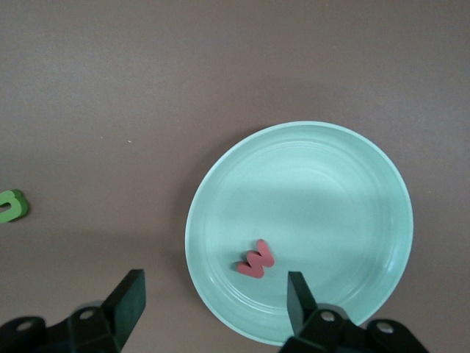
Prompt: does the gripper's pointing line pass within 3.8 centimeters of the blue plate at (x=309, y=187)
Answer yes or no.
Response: no

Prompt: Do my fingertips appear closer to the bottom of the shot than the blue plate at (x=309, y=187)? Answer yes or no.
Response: yes

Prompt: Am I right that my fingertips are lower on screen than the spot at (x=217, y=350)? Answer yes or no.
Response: no

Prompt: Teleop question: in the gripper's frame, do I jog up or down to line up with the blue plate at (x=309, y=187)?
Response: up

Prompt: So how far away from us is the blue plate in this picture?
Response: around 25.7 centimeters

